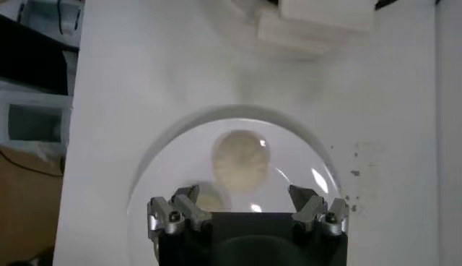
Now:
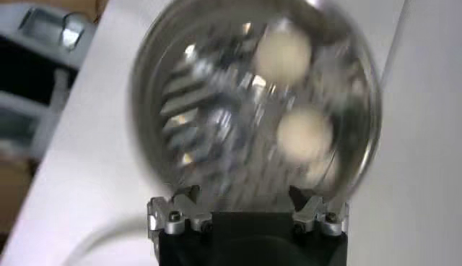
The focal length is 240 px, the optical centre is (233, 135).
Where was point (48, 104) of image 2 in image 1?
[65, 92]
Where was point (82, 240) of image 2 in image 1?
[145, 151]
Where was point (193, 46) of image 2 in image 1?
out of view
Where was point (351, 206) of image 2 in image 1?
[448, 42]
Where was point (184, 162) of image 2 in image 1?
out of view
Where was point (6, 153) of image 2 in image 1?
[40, 154]
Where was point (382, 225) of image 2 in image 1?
out of view
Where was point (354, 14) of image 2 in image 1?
out of view
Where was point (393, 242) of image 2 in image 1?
out of view
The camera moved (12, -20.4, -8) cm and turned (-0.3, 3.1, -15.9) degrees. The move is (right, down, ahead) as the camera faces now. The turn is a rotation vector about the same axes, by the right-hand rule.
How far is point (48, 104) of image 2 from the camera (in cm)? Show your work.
In image 1: (65, 92)
Lens distortion: small
Corrected for the turn = (65, 92) rotated by (0.3, -3.1, 15.9) degrees = (64, 41)
Parallax in y = 41 - 104 = -63 px
Pixels from centre = 41 - 135 = -94 px
Depth = (focal length × move down - pixels from centre × move ahead) / parallax = (240 × (-20.4) - (-94) × (-8)) / (-63) = (-4896 - 752) / (-63) = -5648 / (-63) = 89.7 cm
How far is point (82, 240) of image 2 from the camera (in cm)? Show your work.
In image 1: (145, 151)
Lens distortion: small
Corrected for the turn = (145, 151) rotated by (0.3, -3.1, 15.9) degrees = (129, 123)
Parallax in y = 123 - 240 = -117 px
Pixels from centre = 123 - 135 = -12 px
Depth = (focal length × move down - pixels from centre × move ahead) / parallax = (240 × (-20.4) - (-12) × (-8)) / (-117) = (-4896 - 96) / (-117) = -4992 / (-117) = 42.7 cm
